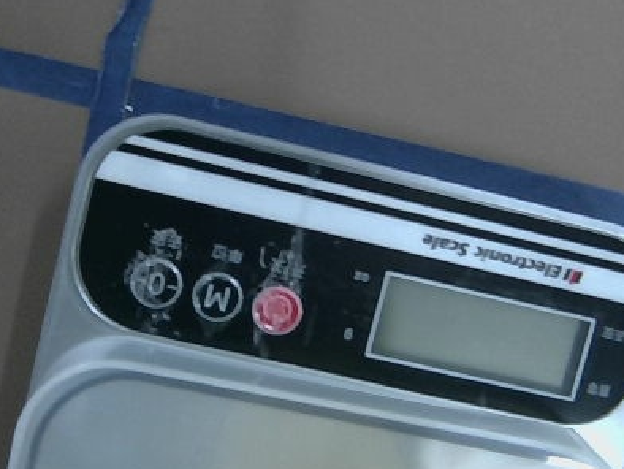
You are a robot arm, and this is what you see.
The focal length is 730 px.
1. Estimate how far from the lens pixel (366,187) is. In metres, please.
0.192 metres
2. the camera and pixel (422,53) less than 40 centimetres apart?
yes
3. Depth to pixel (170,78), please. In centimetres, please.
19.2 centimetres
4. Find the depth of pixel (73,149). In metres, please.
0.191 metres
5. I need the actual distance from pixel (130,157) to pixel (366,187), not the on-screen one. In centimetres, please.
6.1 centimetres
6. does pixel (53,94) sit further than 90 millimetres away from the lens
yes
